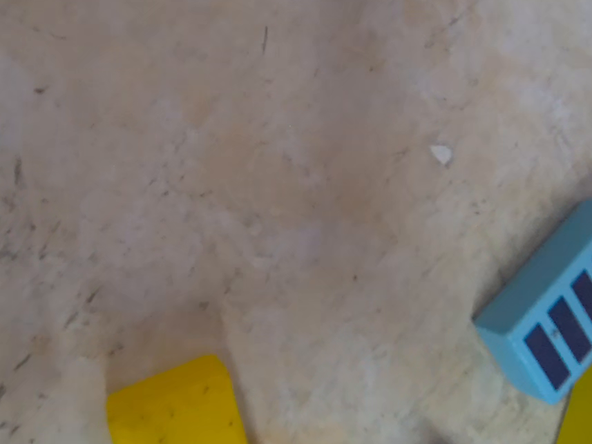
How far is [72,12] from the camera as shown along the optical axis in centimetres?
10.3

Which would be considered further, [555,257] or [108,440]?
[555,257]

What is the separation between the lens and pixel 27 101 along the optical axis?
0.328ft

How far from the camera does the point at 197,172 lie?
0.12 meters

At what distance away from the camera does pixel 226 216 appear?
12.3cm

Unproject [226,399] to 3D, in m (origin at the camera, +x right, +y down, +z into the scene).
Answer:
(-0.017, 0.040, 0.111)

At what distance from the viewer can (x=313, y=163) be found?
13.2 centimetres

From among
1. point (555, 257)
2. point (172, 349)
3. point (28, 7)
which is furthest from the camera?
point (555, 257)

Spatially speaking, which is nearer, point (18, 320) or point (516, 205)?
point (18, 320)

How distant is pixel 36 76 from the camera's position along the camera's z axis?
100mm

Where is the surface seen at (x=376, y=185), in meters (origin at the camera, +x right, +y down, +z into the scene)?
(0.022, -0.010, 0.141)

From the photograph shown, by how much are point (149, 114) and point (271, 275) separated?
5.2 cm

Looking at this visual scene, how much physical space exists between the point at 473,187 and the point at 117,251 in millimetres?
109

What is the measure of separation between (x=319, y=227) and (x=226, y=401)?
0.05 m

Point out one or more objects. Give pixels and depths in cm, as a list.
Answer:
- yellow block (187, 419): 10.7 cm

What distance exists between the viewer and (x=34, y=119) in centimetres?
10.1

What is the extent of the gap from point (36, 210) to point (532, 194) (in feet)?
0.49

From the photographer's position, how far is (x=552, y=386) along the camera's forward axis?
154mm
